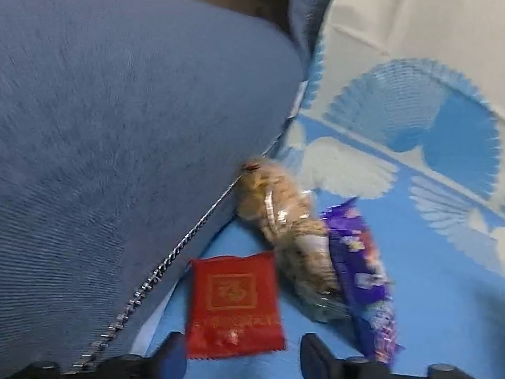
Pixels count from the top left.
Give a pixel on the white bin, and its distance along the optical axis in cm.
I can't spot any white bin.

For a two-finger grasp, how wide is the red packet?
5.3 cm.

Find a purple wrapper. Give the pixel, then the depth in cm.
(363, 275), 21.6 cm

